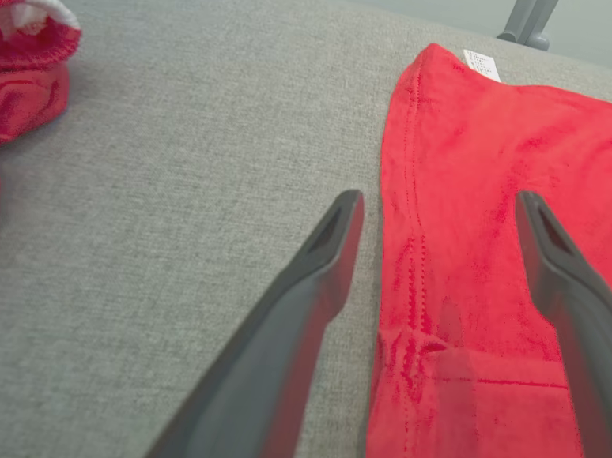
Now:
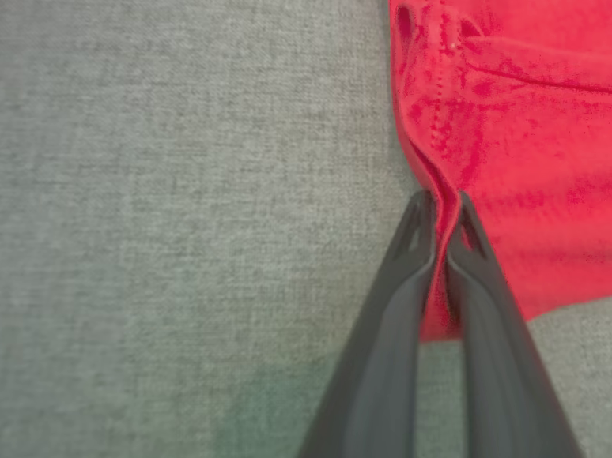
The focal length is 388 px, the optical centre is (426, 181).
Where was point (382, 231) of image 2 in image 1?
out of view
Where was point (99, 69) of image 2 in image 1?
[117, 366]
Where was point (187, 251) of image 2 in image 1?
out of view
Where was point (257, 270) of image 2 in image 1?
out of view
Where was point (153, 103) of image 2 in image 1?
[158, 406]
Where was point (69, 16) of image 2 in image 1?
[102, 306]
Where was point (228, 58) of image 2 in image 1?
hidden
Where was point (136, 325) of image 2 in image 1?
out of view
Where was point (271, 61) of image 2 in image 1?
hidden
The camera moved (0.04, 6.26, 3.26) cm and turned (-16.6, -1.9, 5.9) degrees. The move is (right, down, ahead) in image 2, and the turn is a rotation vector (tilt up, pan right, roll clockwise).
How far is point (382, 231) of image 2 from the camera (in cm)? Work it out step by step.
Same point in image 1: out of view, so can't triangulate
Depth ≈ 10.2 cm
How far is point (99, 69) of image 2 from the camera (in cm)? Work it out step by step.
Same point in image 1: (117, 366)
Lens distortion: too large to triangulate
Depth ≈ 10.4 cm
